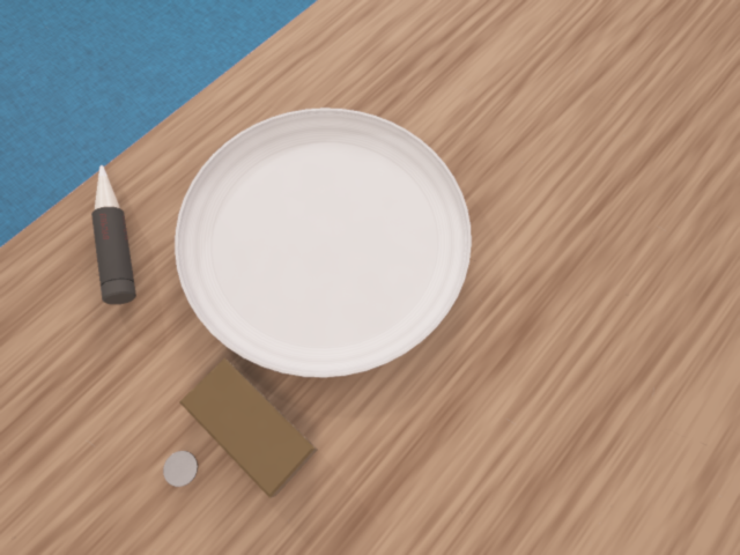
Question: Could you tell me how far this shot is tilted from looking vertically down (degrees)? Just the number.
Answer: 20

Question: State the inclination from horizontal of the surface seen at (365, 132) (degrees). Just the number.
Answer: 22

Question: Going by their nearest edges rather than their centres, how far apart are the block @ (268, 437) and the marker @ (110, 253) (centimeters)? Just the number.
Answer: 7

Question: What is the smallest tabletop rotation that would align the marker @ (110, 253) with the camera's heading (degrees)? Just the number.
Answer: 20

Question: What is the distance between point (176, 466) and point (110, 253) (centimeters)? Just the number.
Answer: 13

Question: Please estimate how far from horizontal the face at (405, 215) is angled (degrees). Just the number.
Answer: 0

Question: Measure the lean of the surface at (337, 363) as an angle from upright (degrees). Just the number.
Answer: 66

